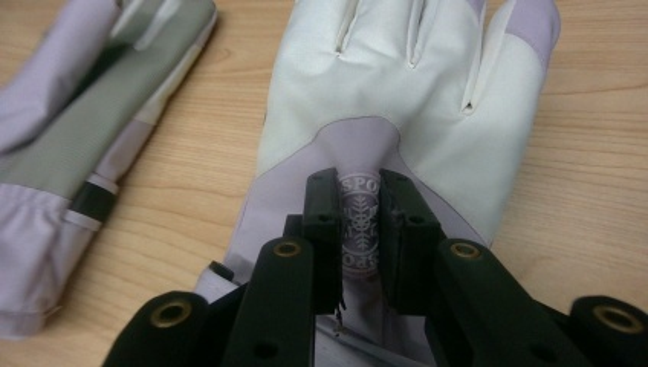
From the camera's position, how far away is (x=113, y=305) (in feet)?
0.528

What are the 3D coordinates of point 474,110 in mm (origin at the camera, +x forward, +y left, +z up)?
(123, -56, 27)

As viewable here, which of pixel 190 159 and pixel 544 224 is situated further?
pixel 190 159

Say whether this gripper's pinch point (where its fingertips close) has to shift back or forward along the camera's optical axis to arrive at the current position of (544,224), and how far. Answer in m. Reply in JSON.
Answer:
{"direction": "forward", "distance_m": 0.026}

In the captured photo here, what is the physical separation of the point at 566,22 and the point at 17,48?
15.50 inches

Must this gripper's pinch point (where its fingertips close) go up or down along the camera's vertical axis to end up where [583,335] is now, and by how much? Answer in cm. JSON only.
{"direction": "down", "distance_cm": 1.7}

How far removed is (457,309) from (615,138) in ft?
0.478

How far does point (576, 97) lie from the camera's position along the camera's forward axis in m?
0.159

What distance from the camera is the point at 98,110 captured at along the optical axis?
0.579ft

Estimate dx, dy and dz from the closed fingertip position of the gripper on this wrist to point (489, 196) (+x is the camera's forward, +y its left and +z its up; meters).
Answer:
(0.005, -0.050, 0.002)

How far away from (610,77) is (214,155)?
8.07 inches

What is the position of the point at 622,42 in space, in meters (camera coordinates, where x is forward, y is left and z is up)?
(0.167, -0.151, 0.071)

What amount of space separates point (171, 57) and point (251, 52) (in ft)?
0.158

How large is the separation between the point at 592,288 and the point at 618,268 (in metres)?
0.013

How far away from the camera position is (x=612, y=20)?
6.82 inches

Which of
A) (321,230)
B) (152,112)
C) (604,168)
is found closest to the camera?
(321,230)

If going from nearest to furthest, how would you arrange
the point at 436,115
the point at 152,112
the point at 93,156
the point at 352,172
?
the point at 352,172 < the point at 436,115 < the point at 93,156 < the point at 152,112

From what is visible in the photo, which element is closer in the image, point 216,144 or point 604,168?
point 604,168

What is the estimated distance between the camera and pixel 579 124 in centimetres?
15.3

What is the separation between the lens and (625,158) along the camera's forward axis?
14.3 cm

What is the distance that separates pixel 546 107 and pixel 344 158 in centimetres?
12.1

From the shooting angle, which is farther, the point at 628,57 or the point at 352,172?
the point at 628,57

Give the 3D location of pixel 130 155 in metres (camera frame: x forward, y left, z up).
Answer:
(0.184, 0.108, 0.016)

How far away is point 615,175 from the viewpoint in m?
0.141

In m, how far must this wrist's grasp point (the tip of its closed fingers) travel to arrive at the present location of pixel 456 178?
0.040

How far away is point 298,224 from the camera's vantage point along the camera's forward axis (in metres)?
0.087

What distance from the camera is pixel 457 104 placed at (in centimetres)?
12.5
